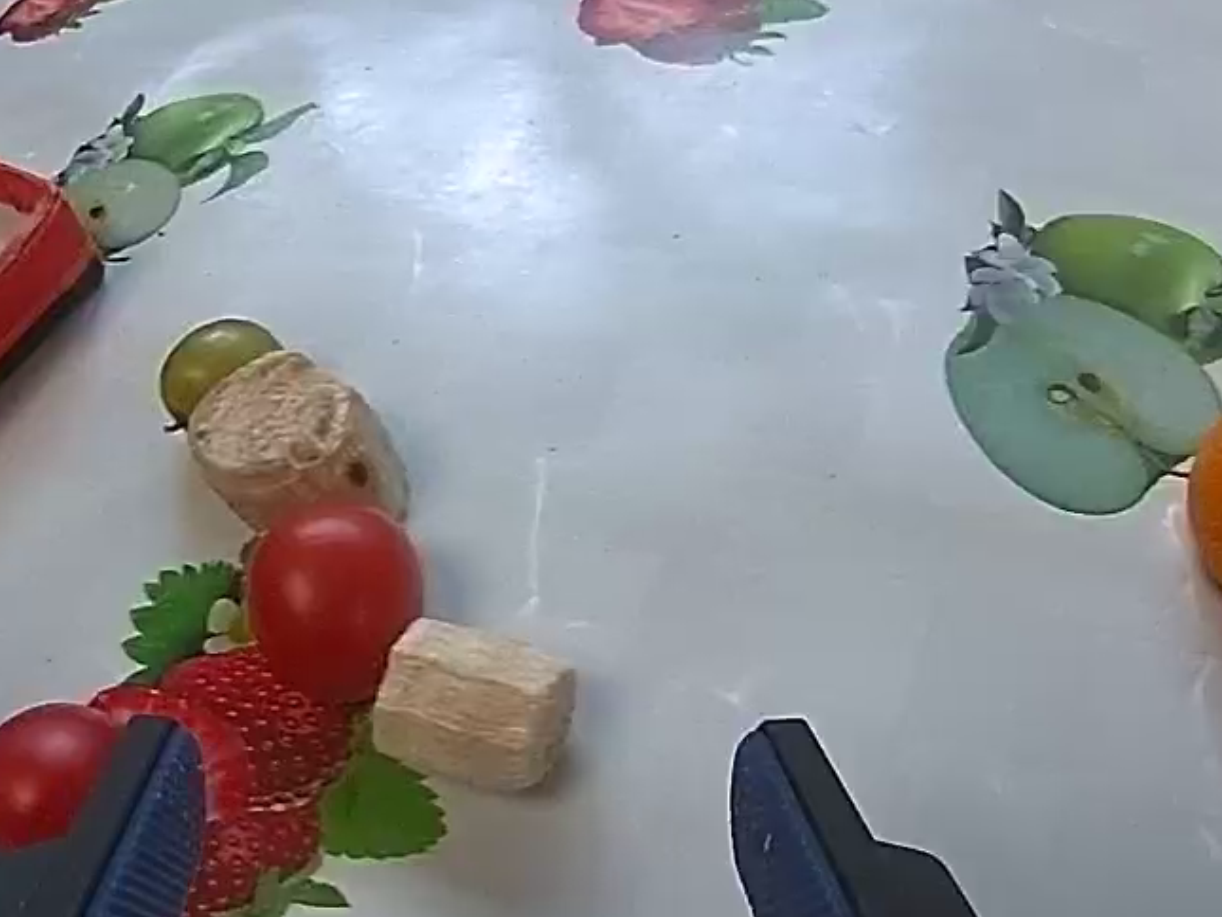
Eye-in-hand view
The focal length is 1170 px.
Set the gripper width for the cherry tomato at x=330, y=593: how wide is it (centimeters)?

Around 2.9 centimeters.

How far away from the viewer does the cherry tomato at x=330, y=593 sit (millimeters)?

Around 190 millimeters.

